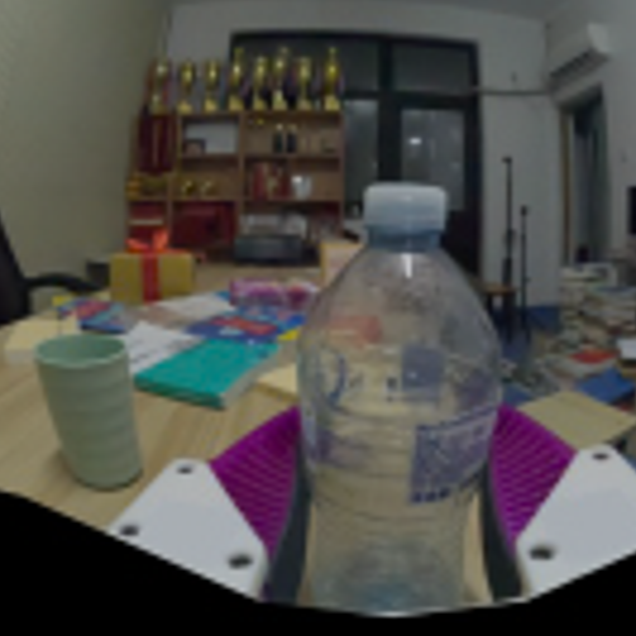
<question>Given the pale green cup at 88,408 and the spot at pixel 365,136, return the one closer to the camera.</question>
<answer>The pale green cup at 88,408.</answer>
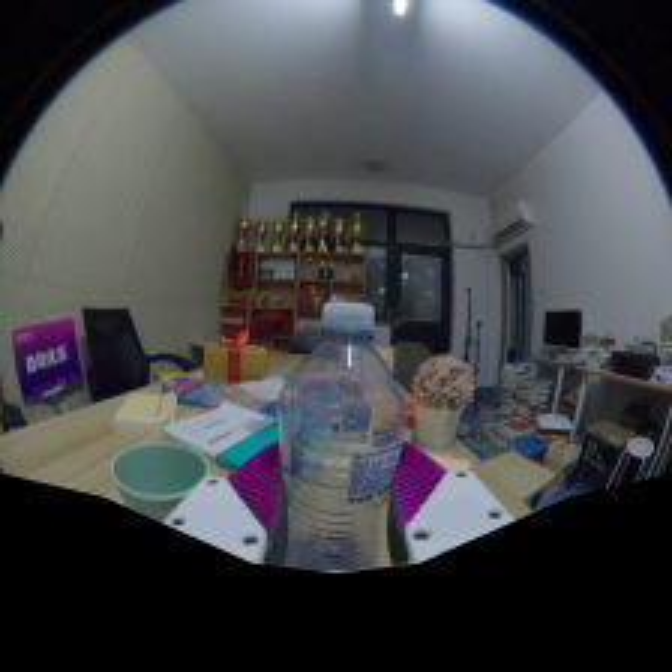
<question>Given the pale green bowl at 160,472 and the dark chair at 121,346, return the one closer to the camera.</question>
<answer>The pale green bowl.</answer>
